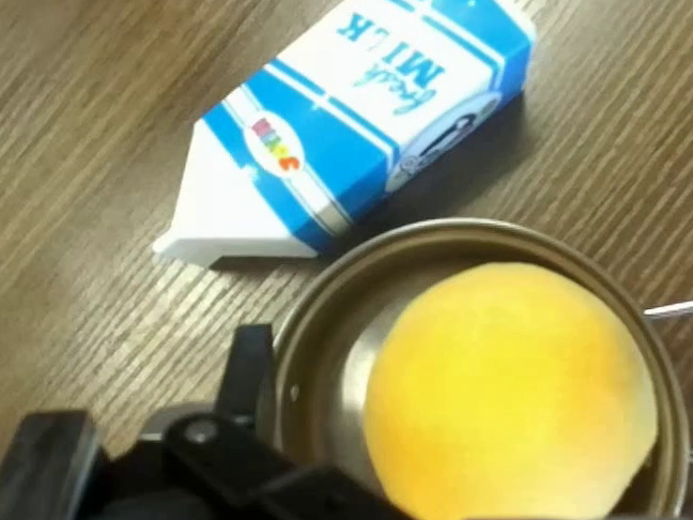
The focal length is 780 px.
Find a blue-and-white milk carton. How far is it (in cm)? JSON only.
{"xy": [350, 104], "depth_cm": 18.6}
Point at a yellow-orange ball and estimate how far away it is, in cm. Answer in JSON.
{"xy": [510, 393], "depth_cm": 15.2}
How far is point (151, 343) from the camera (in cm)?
23.3
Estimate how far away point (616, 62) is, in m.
0.220
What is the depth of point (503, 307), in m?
0.161
